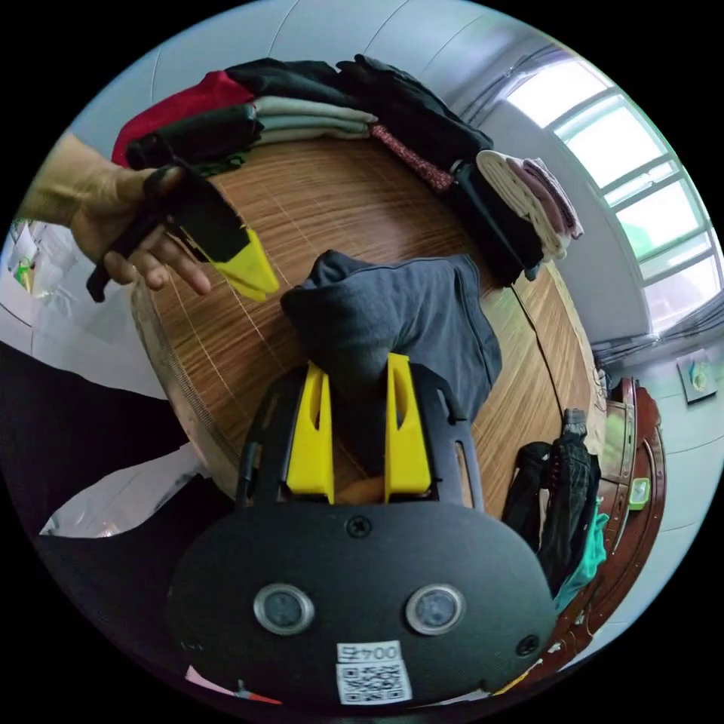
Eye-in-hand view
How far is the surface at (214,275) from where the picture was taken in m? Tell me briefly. Somewhere near 0.236 m.
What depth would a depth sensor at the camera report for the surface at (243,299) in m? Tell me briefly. It's 0.251 m away.
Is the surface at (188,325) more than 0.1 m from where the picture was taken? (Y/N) Y
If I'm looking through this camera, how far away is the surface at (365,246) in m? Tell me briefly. Depth: 0.345 m.
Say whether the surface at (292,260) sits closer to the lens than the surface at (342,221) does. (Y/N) Y
